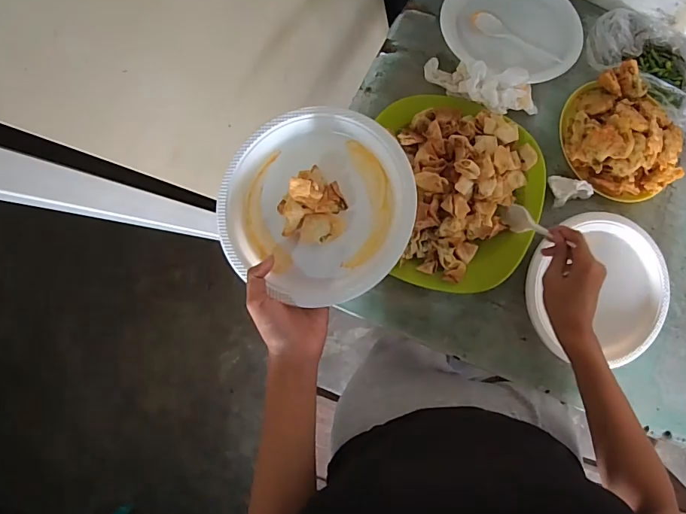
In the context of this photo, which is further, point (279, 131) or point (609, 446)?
point (279, 131)

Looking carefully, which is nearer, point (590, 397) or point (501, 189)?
point (590, 397)

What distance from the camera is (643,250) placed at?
528 mm

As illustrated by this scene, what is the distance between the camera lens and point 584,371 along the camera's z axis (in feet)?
1.317

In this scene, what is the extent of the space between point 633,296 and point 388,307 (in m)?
0.348

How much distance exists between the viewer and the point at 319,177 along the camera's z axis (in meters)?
0.466

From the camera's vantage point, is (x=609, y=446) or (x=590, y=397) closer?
(x=609, y=446)

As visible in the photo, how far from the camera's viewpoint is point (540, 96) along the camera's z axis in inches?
23.21

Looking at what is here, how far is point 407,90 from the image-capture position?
2.022 ft

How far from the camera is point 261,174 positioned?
1.633 feet

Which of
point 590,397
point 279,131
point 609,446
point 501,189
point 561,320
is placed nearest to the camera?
point 609,446

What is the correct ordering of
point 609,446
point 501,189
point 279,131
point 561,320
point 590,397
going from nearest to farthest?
point 609,446 < point 590,397 < point 561,320 < point 279,131 < point 501,189

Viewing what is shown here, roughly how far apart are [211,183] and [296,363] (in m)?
0.220

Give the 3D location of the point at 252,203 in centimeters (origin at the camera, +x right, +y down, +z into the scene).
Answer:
(-10.0, -5.9, 50.1)

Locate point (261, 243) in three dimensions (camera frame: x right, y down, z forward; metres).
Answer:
(-0.088, -0.014, 0.491)

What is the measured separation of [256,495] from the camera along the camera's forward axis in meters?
0.406

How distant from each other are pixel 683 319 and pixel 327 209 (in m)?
0.520

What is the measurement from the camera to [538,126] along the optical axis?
591 millimetres

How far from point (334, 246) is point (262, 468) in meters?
0.236

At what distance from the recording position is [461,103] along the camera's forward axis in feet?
1.888

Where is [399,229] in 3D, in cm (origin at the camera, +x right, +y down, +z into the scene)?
(5.6, -2.8, 46.1)

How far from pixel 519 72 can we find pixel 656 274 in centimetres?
33.2

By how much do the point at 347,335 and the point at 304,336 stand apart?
905mm
